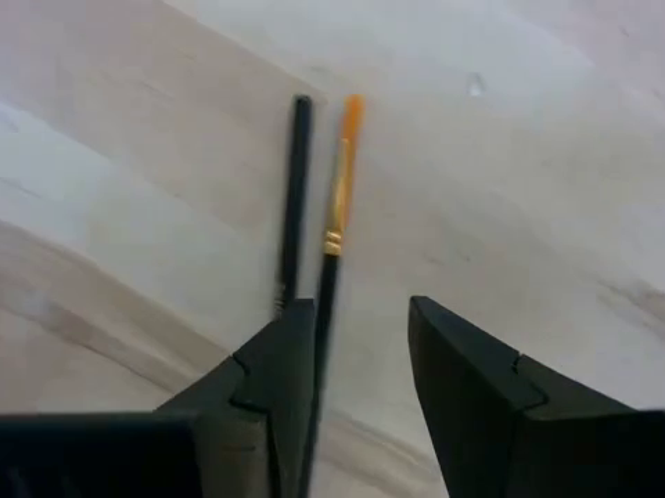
depth reading for the spot at column 413, row 205 ... 0.124 metres.
the spot at column 450, row 112 z distance from camera ... 0.122 metres.
depth reading for the spot at column 6, row 406 ... 0.130 metres.
